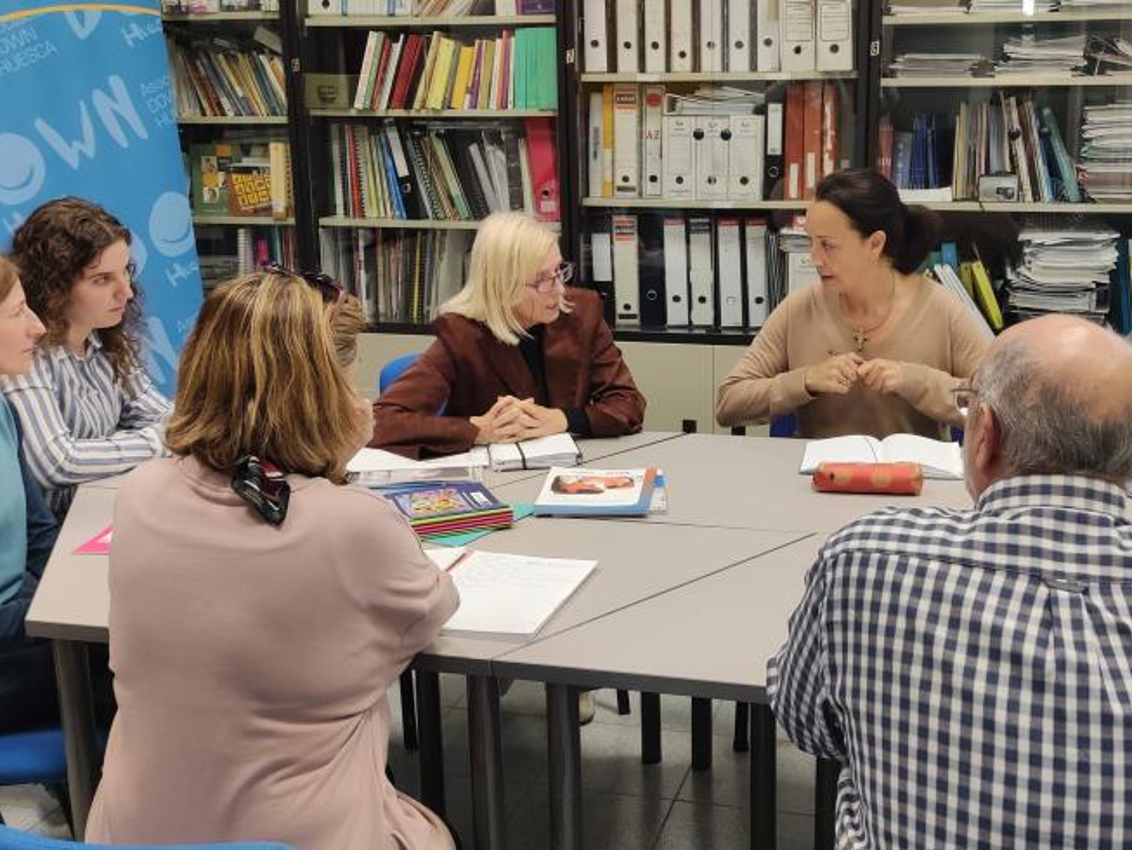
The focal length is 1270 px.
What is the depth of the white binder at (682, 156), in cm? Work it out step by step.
Endpoints: (685, 115), (685, 200)
True size ≈ 28.9 cm
Size in pixels = 200 - 115 = 85 px
Distance = focal length * true size / size in pixels = 1270 * 28.9 / 85 = 431.8 cm
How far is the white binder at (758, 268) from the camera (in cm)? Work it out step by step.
Endpoints: (757, 220), (756, 328)
True size ≈ 37.6 cm
Size in pixels = sqrt((757 - 756)^2 + (328 - 220)^2) = 108 px
Distance = focal length * true size / size in pixels = 1270 * 37.6 / 108 = 442.1 cm
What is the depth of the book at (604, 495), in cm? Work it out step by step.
Endpoints: (539, 493), (656, 494)
True size ≈ 22.6 cm
Size in pixels = sqrt((656 - 539)^2 + (494 - 493)^2) = 117 px
Distance = focal length * true size / size in pixels = 1270 * 22.6 / 117 = 245.3 cm
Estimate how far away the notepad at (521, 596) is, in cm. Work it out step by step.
Endpoints: (448, 570), (586, 581)
True size ≈ 21.2 cm
Size in pixels = sqrt((586 - 448)^2 + (581 - 570)^2) = 138 px
Distance = focal length * true size / size in pixels = 1270 * 21.2 / 138 = 195.1 cm
